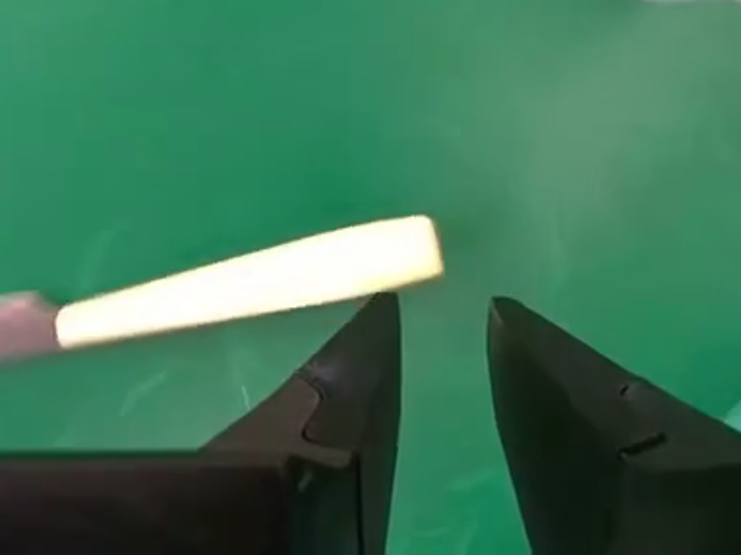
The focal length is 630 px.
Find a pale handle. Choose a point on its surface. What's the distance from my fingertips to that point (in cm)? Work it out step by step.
Where the fingertips would meet: pixel (446, 323), depth: about 11.0 cm
Pale handle: pixel (347, 263), depth: about 17.8 cm
Forward = object depth - fingertip depth = 17.8 - 11.0 = 6.8 cm
Right of the fingertips: about -2.2 cm
Down from the fingertips: about -0.5 cm
Distance = sqrt(forward^2 + right^2 + down^2) = sqrt(6.8^2 + (-2.2)^2 + (-0.5)^2) = 7.2 cm
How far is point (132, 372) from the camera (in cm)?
19.2
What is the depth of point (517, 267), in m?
0.197
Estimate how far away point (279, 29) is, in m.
0.182
